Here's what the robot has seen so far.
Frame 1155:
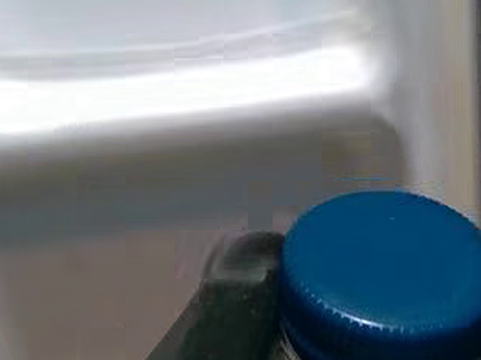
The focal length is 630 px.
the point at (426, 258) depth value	8 cm
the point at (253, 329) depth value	7 cm
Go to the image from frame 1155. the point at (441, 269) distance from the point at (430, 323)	1 cm
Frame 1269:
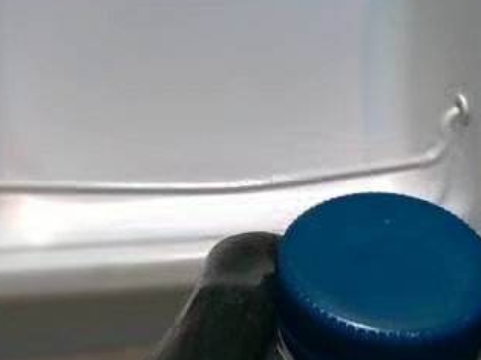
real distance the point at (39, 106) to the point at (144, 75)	4 cm
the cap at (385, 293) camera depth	7 cm
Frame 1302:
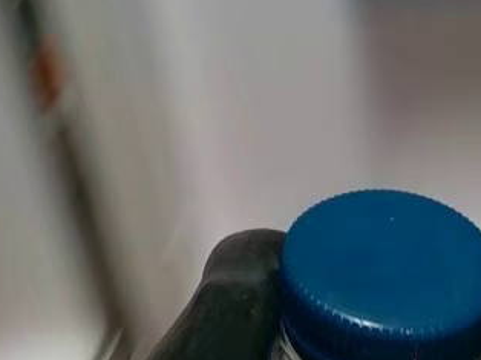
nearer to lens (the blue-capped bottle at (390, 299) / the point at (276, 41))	the blue-capped bottle at (390, 299)
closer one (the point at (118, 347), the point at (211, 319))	the point at (211, 319)
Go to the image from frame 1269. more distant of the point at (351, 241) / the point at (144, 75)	the point at (144, 75)
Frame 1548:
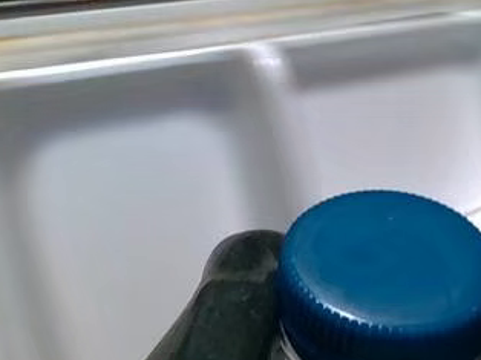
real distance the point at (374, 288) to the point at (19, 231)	25 cm
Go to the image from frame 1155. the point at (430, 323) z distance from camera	7 cm
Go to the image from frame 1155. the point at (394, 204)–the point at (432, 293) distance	2 cm
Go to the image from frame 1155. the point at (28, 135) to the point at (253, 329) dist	24 cm
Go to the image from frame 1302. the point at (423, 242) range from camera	8 cm
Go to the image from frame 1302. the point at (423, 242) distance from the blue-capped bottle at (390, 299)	1 cm
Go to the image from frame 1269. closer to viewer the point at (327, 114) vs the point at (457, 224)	the point at (457, 224)
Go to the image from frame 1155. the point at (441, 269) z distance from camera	7 cm
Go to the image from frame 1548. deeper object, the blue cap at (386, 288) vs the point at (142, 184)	the point at (142, 184)
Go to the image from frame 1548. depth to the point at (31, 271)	29 cm
